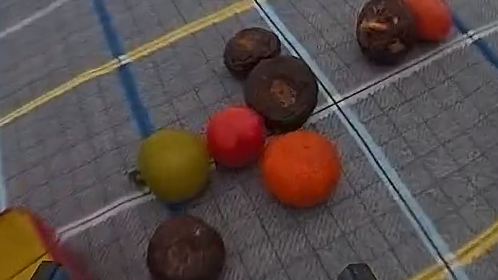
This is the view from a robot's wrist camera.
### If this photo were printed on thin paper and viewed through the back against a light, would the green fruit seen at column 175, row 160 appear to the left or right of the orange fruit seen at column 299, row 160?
Right.

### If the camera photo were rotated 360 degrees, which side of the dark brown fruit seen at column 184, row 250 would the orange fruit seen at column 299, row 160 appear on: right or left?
Right.

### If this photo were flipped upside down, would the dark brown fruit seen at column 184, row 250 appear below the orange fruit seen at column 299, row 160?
No.

